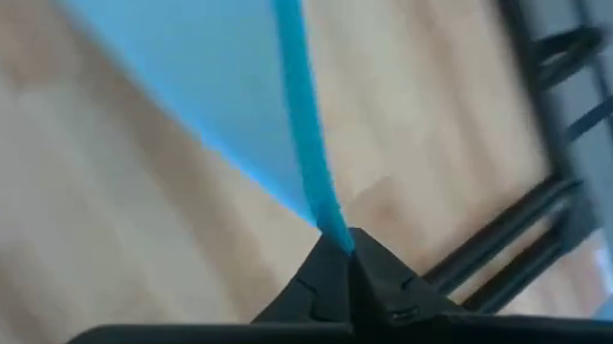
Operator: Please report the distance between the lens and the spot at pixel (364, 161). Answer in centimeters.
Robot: 34.6 cm
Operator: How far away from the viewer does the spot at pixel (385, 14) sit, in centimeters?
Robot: 34.4 cm
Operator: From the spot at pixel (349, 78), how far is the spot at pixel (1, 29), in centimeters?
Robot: 24.7 cm
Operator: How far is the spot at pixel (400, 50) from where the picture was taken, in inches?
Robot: 13.8 in
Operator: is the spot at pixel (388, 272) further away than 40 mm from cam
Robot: Yes
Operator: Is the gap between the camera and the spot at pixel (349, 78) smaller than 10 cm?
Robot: No
